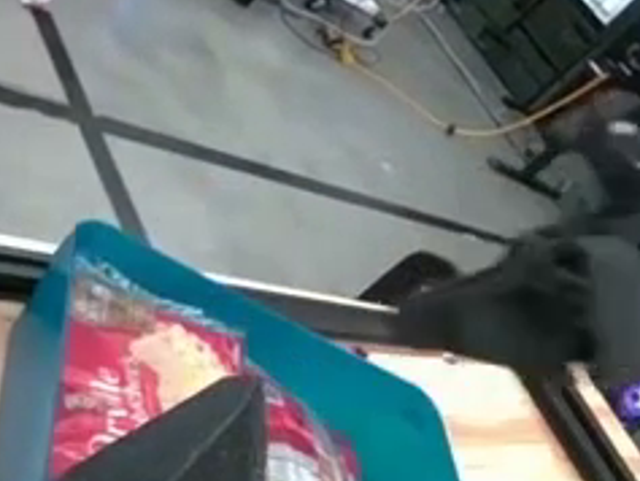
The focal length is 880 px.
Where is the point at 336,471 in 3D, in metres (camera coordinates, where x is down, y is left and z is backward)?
(0.129, -0.010, -0.490)

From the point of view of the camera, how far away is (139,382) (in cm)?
42.0

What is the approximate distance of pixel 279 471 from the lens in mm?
448

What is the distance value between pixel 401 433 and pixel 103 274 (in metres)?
0.213

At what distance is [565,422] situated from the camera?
88.0cm

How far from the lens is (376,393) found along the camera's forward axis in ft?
1.766

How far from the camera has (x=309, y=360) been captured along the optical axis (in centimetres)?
51.8

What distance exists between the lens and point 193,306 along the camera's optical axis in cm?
48.0

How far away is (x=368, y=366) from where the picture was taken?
0.525 meters

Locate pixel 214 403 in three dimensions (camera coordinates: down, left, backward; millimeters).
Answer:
(18, 11, -98)

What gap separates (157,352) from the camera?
0.439 metres

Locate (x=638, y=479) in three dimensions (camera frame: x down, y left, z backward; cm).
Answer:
(23.7, -31.7, -84.3)

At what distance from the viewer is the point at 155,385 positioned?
0.424 m
